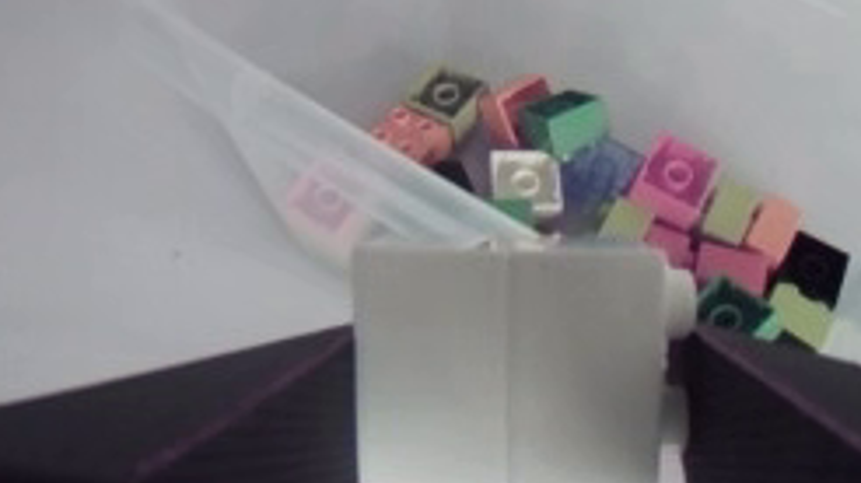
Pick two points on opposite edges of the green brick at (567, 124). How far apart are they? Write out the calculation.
Physical size ≈ 3.9 cm
Opposite edges: (522, 139), (602, 113)
Apparent size = √((602 - 522)² + (139 - 113)²) = 84 px
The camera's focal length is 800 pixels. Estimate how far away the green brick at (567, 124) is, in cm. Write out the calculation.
Distance from the camera = focal length × physical size / apparent size = 800 × 3.9 / 84 = 37.1 cm
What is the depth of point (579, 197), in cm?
36.7
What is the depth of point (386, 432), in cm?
9.9
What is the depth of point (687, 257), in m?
0.343
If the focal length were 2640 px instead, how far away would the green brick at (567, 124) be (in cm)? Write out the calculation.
Distance from the camera = focal length × physical size / apparent size = 2640 × 3.9 / 84 = 122.6 cm
